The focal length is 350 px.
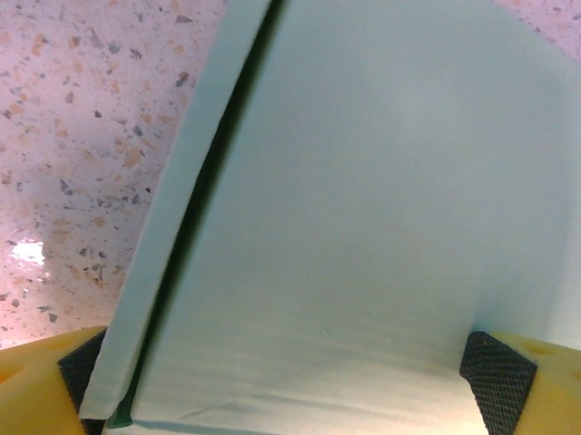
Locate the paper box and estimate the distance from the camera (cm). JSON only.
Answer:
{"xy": [363, 227], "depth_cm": 9.6}

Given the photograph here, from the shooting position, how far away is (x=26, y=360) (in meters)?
0.07

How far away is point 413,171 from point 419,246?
0.072 ft

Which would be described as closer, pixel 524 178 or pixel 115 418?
pixel 115 418

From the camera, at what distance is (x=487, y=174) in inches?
4.37

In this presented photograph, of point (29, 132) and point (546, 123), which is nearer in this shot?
point (29, 132)

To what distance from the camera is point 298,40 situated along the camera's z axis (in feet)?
0.31

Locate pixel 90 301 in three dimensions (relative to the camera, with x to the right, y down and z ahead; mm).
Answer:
(-57, 24, 100)

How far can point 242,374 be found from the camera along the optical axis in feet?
0.30

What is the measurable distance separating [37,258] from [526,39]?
0.529ft

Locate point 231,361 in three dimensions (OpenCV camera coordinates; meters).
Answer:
(-0.015, 0.037, 0.090)

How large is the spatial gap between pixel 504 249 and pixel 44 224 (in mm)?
135

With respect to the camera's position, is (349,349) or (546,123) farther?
(546,123)

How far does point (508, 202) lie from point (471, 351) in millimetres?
52

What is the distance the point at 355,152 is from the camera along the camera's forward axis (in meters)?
0.10

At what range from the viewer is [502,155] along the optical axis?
114 millimetres

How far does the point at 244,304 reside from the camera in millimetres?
89

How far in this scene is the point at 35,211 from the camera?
0.09 m
